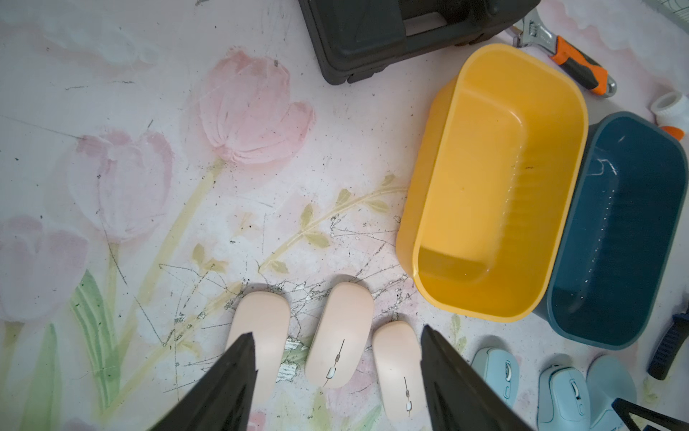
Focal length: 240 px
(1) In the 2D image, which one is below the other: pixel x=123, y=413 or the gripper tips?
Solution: Pixel x=123, y=413.
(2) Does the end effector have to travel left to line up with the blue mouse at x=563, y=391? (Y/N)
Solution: N.
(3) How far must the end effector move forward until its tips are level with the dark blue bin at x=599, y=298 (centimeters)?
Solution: About 18.0 cm.
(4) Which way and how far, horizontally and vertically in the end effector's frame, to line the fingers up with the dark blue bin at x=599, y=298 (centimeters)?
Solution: Right: 35.5 cm and down: 16.2 cm.
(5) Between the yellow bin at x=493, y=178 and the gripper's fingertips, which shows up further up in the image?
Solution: The yellow bin at x=493, y=178.
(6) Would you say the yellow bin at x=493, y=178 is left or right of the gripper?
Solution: Right.
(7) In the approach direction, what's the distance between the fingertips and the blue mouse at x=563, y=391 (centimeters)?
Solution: About 12.4 cm.
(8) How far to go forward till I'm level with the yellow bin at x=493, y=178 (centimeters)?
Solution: About 22.6 cm.
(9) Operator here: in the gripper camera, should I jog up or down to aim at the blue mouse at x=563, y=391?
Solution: Down.
